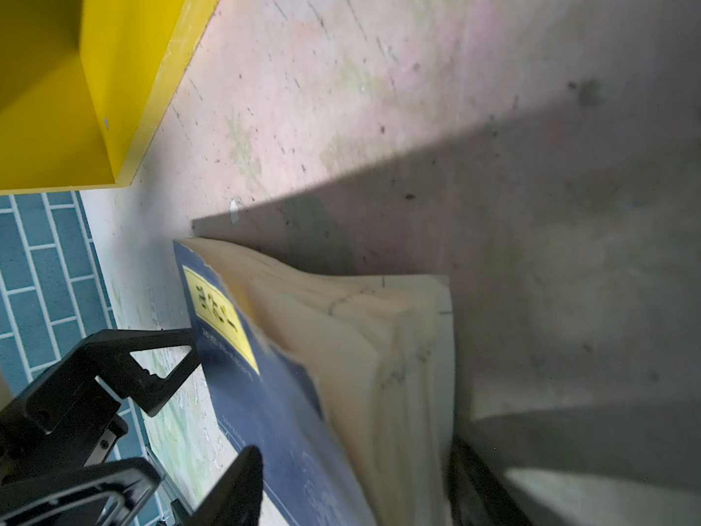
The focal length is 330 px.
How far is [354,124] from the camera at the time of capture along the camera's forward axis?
0.10m

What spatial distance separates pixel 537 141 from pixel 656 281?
0.03 meters

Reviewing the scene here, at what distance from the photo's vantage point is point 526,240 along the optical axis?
0.07 m

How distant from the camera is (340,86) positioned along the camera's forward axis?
0.10 m

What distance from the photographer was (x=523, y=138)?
2.64 inches

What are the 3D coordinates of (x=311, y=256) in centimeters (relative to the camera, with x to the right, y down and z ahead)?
(-1.5, -0.2, 12.6)

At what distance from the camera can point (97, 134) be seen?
11.70 inches

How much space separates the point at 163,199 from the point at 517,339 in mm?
259

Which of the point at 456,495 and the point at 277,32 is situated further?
the point at 277,32

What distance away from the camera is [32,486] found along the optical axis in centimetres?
11.2

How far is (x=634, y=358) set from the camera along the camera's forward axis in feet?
0.20

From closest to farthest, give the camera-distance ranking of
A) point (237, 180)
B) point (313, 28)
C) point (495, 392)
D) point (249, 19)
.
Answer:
1. point (495, 392)
2. point (313, 28)
3. point (249, 19)
4. point (237, 180)

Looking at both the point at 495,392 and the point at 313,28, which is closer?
the point at 495,392

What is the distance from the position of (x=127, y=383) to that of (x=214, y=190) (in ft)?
0.42

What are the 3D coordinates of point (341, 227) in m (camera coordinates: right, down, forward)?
(-0.003, -0.011, 0.111)

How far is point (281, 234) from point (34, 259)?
2.221ft

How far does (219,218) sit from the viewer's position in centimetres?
18.1

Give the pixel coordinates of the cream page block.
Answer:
[380,371]
